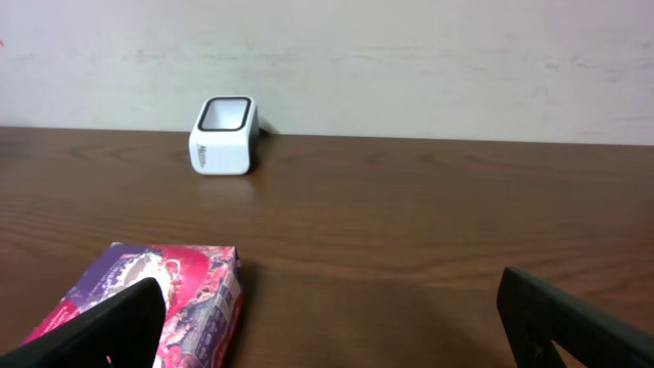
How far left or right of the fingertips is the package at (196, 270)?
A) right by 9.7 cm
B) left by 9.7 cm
B) left by 9.7 cm
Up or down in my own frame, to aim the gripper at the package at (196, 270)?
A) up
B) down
B) down
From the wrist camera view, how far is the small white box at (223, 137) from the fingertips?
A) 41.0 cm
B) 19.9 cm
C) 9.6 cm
A) 41.0 cm
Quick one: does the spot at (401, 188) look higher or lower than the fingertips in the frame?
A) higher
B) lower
A) higher
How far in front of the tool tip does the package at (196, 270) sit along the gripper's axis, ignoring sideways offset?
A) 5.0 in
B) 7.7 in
A) 5.0 in
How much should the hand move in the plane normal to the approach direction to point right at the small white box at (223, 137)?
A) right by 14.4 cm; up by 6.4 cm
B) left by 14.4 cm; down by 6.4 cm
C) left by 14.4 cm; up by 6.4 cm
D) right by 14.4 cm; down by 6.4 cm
B) left by 14.4 cm; down by 6.4 cm
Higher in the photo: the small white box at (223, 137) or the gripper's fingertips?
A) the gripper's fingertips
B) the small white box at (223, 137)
B) the small white box at (223, 137)
